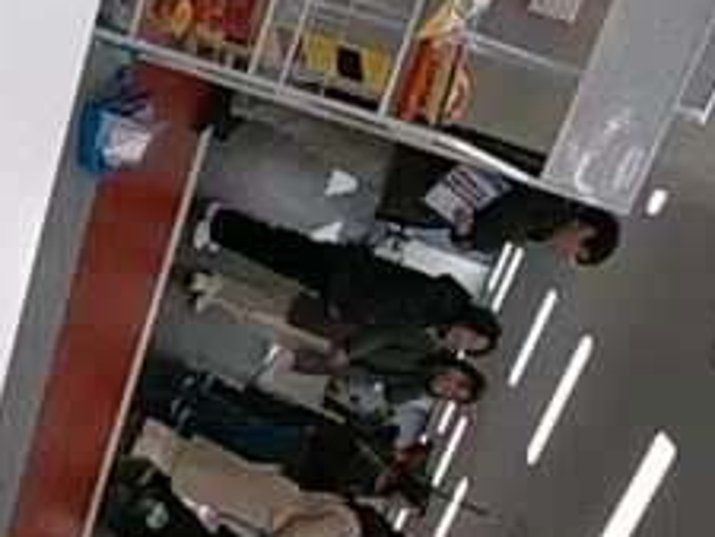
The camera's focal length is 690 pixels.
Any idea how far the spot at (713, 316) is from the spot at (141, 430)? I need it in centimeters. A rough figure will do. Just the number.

332

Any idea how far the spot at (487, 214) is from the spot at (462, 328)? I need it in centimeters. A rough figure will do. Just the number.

59

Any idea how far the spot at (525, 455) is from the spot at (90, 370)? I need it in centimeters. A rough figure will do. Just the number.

491

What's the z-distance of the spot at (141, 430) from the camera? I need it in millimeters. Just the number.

3746

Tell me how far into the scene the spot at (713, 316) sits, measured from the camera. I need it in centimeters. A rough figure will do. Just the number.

430

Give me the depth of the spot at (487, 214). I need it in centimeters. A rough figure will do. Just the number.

316

